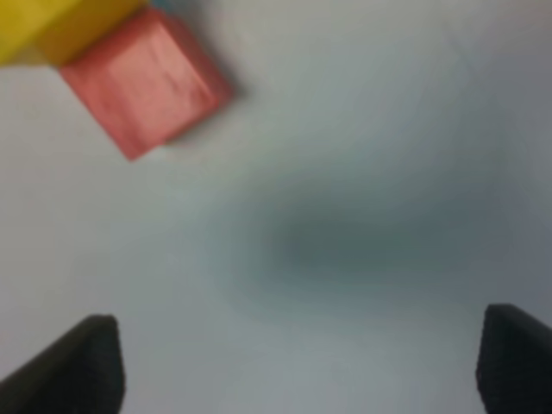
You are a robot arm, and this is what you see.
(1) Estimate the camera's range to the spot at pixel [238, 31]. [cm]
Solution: 21 cm
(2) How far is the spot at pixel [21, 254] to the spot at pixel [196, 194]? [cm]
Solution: 8 cm
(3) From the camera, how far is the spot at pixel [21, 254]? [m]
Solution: 0.23 m
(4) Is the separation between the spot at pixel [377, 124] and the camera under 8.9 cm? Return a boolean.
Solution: false
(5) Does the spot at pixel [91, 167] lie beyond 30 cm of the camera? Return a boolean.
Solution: false
